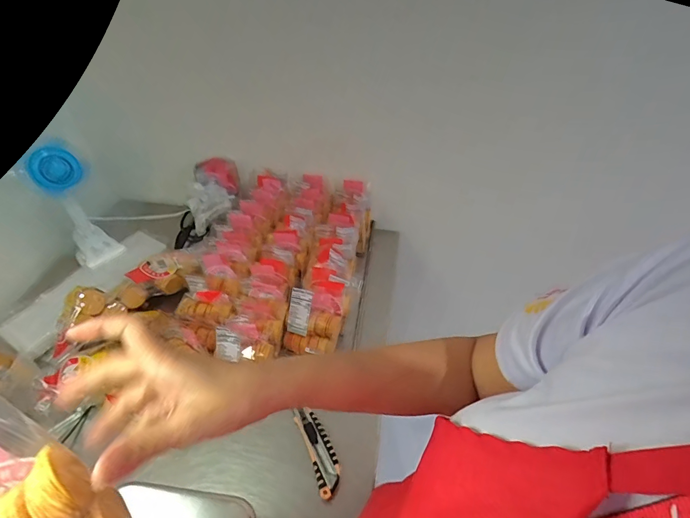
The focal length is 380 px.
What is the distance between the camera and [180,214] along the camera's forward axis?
889 millimetres

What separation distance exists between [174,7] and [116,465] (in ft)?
2.59

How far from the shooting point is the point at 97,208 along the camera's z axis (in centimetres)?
101.6

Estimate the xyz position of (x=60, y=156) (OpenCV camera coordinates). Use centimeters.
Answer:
(-48.9, -17.7, 64.9)

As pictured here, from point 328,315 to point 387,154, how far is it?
313 millimetres

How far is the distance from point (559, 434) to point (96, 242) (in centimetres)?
87.5

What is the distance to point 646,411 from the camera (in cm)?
17.8

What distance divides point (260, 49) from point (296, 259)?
1.253ft

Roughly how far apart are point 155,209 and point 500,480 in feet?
3.17

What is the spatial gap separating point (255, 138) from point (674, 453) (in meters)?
0.89

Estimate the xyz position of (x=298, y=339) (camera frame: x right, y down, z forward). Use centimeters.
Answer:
(-7.9, 13.7, 64.4)

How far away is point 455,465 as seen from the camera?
0.24 meters

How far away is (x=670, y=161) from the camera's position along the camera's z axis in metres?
0.35

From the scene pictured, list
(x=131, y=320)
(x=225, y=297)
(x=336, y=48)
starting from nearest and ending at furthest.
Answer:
(x=131, y=320) → (x=336, y=48) → (x=225, y=297)

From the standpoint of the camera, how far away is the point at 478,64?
0.998 ft

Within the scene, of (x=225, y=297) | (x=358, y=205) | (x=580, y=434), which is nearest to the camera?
(x=580, y=434)

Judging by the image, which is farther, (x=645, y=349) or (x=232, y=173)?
(x=232, y=173)

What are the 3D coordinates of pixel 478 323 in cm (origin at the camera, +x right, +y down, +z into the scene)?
(36.0, 17.4, 101.8)

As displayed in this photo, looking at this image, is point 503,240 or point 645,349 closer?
point 645,349

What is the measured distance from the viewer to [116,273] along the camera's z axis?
2.534ft

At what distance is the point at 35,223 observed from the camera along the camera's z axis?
2.455 feet

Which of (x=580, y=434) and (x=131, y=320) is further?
(x=131, y=320)

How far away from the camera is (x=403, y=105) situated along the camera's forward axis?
1.779 feet
